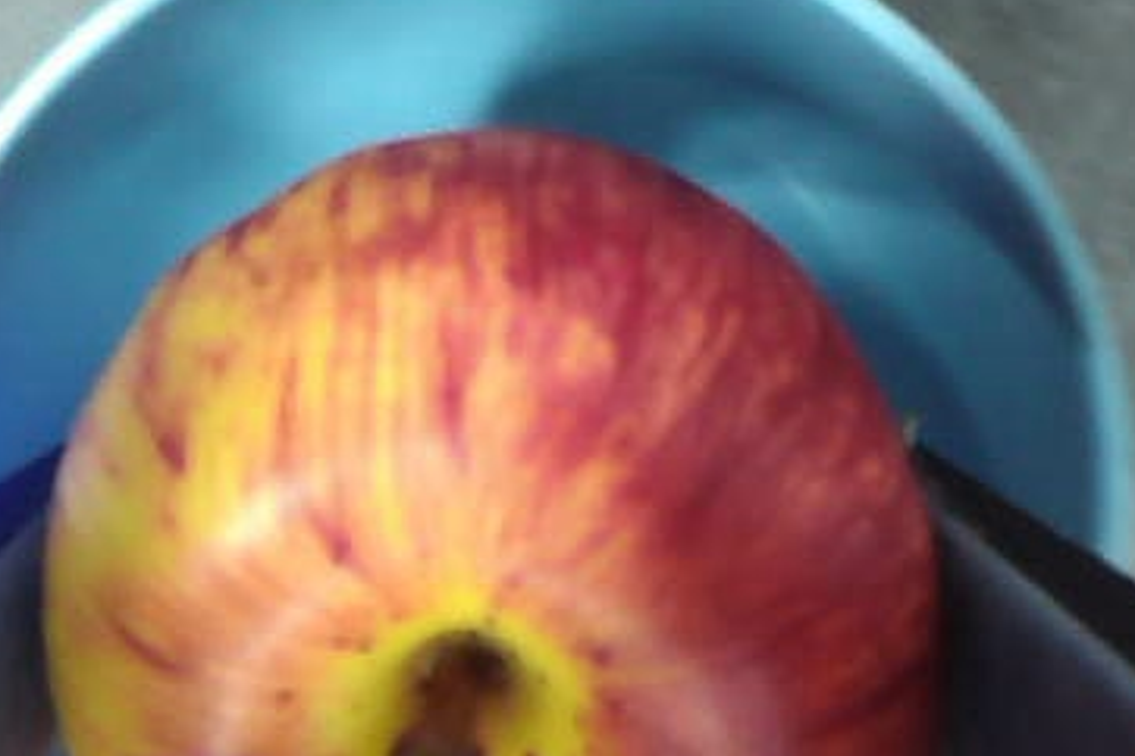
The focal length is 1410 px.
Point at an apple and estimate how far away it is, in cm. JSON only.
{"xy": [487, 506], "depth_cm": 8.8}
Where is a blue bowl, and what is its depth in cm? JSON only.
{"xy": [362, 17], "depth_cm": 15.9}
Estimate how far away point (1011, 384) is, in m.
0.15
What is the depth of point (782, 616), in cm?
9.1
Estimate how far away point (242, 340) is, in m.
0.09
